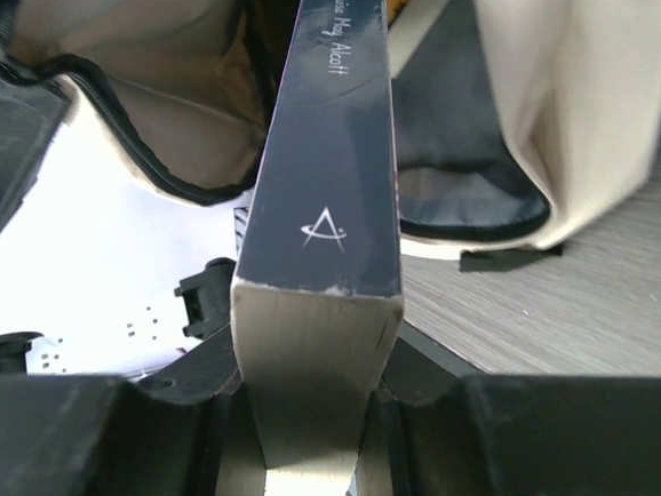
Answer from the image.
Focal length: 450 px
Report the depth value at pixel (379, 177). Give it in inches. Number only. 2.8
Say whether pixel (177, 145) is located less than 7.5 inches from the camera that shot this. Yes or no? No
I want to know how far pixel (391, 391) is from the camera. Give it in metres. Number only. 0.066
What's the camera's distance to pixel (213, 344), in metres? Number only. 0.094
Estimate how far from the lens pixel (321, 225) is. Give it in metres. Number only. 0.064
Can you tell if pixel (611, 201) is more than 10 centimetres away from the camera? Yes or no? Yes
